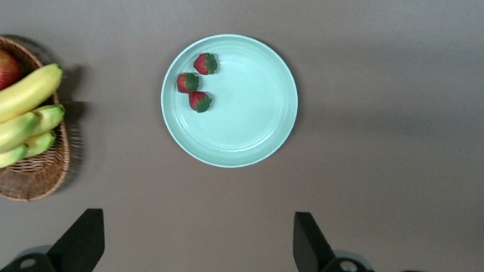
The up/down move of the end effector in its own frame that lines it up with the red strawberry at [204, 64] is 0.097 meters up.
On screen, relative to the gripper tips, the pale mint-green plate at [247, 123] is higher.
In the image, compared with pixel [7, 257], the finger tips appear higher.
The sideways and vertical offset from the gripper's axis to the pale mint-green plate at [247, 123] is 0.052 meters to the right and 0.010 meters up.
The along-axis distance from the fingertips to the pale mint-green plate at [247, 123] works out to 0.331 meters.
